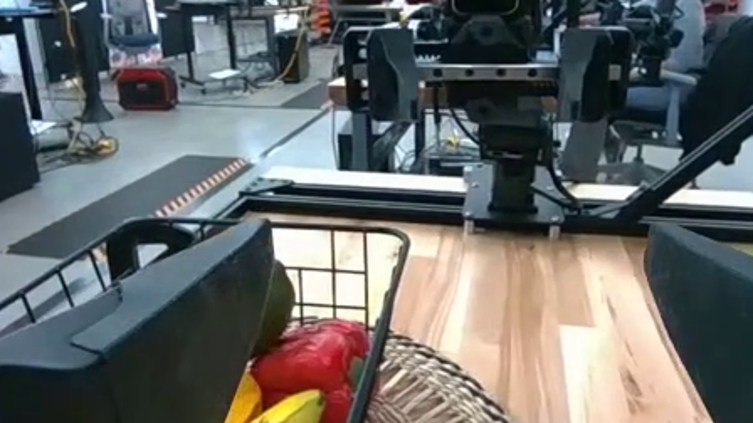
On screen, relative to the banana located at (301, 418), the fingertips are higher.
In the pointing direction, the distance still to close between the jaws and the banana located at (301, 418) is 15 cm.
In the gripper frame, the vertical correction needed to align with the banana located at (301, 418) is 20 cm down.
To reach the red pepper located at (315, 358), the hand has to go left.
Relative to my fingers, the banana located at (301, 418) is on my left.
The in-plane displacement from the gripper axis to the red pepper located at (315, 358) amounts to 8 cm to the left and 19 cm down.
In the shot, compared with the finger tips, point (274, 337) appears lower.
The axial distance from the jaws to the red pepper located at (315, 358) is 19 cm.
